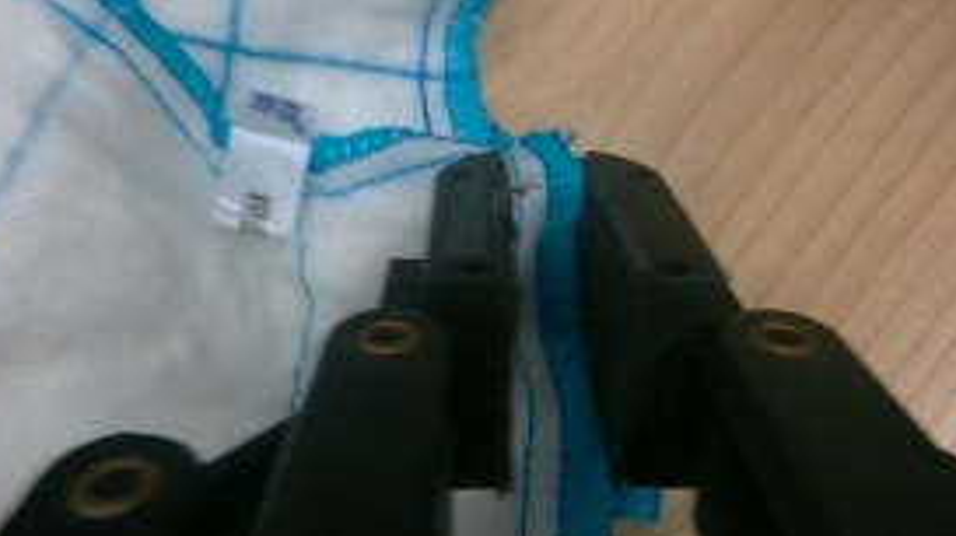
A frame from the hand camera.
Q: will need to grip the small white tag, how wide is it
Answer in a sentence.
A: Width-wise, the small white tag comes in at 1.4 cm.
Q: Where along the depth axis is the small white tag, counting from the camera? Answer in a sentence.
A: The small white tag appears at a camera distance of 13.6 cm.
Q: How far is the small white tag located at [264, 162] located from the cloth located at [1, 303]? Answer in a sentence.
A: From the small white tag located at [264, 162] to the cloth located at [1, 303] it is 4.9 cm.
